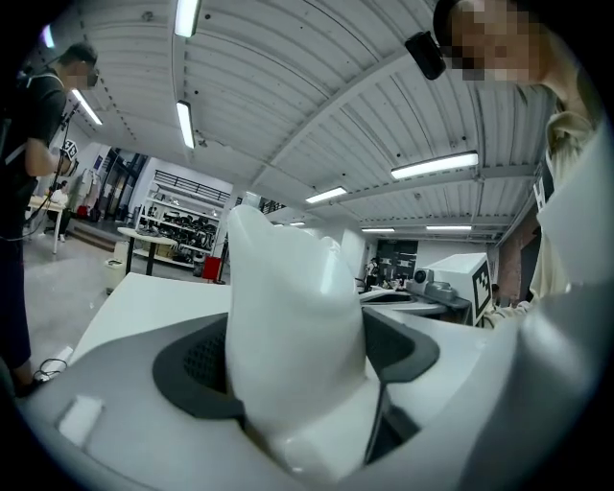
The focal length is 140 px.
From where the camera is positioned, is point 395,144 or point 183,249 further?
point 183,249

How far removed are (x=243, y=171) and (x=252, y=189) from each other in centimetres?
60.1

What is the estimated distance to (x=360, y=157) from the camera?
2.255 metres

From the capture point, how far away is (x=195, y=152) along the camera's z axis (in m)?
2.773

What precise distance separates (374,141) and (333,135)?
0.643 m

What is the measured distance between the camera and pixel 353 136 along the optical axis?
6.036 ft

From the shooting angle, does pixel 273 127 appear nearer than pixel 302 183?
Yes

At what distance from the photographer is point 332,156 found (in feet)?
7.942

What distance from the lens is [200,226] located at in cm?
303.4

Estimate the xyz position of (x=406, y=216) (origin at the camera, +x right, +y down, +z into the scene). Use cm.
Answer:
(316.1, -85.8, 393.0)

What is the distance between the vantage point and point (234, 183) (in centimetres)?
376.5

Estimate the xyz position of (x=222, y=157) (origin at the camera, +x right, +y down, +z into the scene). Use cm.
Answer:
(-204.4, -213.3, 298.7)

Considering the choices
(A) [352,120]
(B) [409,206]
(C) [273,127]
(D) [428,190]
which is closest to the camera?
(A) [352,120]

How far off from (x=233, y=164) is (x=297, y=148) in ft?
6.444

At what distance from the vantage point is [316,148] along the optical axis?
2.280 m

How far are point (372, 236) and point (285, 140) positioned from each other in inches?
172.98

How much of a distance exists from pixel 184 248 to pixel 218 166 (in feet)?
7.852

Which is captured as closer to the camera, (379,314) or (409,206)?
(379,314)

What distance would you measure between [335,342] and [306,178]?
3.720 m

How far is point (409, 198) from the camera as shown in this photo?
3.010m

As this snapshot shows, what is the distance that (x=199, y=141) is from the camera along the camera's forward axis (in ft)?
6.347

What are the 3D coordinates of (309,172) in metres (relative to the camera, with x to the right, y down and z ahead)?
(0.105, -1.625, 3.077)

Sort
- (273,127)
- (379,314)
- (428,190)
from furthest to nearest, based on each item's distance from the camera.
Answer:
(428,190)
(273,127)
(379,314)
